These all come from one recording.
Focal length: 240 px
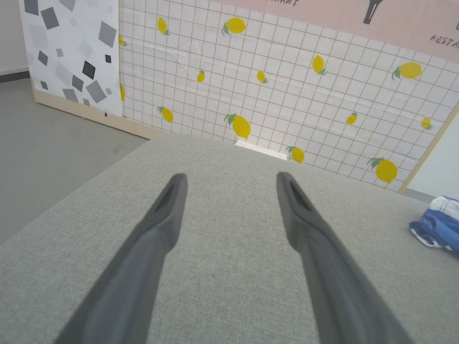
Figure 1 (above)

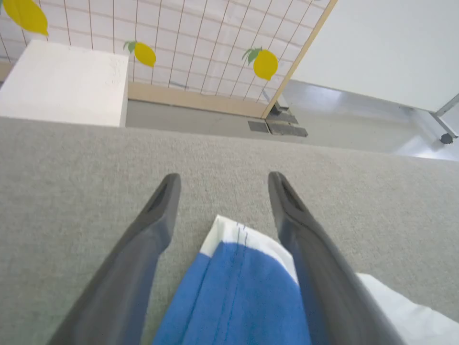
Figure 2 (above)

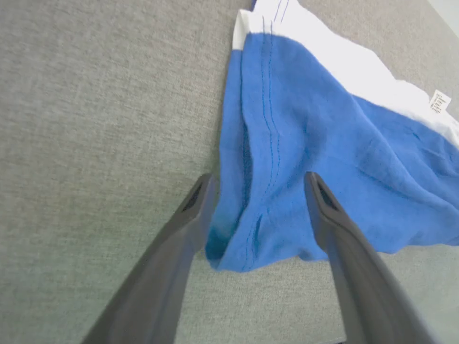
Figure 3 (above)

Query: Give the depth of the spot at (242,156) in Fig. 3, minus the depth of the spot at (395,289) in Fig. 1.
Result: -10.2cm.
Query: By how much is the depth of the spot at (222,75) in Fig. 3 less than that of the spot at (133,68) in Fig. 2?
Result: 45.7cm.
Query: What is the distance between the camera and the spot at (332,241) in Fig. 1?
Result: 8.4cm.
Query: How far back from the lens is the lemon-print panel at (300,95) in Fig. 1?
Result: 86.8cm.
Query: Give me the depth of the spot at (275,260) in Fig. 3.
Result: 16.4cm.
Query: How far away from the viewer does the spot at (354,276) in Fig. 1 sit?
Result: 7.2cm.
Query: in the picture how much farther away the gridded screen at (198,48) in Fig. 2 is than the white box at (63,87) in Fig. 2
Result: 14.2cm.
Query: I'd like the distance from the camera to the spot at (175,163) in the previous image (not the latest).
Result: 18.0cm.
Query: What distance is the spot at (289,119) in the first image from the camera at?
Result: 92.4cm.
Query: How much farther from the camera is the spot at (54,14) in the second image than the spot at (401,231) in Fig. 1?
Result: 12.4cm.
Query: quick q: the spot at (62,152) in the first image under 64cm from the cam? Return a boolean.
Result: False
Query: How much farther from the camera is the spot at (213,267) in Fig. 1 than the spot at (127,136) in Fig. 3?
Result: 11.0cm.
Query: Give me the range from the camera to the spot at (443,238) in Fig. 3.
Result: 23.9cm.
